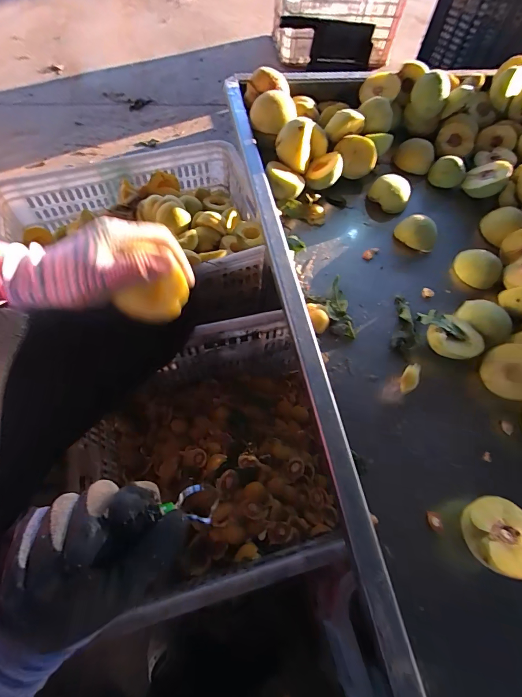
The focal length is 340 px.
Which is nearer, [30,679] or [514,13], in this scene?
[30,679]

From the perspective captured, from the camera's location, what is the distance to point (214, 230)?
0.69 m

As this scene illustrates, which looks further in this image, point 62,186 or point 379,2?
point 379,2

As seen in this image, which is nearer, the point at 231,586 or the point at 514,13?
the point at 231,586

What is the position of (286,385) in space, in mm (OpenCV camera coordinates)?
(52, 75, 706)

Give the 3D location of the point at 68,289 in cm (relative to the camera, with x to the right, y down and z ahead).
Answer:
(-15.8, -4.8, 28.1)

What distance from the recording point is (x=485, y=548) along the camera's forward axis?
291 millimetres

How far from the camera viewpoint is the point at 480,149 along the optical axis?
591 millimetres

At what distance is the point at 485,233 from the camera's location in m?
0.52

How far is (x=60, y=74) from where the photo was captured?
1.39m

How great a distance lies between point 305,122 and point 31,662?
1.967ft

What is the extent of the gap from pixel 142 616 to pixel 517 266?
622 millimetres

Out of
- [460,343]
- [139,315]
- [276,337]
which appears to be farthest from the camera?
[276,337]

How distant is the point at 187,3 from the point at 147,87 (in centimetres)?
82.1

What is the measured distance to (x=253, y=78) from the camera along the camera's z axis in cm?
54.2

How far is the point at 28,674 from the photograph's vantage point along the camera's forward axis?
0.656ft

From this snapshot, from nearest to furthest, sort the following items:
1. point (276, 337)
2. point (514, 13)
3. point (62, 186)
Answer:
point (276, 337), point (62, 186), point (514, 13)

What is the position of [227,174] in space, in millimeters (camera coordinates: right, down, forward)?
(-83, -427, 844)

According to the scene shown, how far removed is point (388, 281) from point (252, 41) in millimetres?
1690

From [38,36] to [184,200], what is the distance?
1.54 meters

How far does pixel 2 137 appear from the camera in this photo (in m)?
1.16

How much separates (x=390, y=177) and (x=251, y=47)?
4.884ft

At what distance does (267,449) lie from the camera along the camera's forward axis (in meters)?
0.60
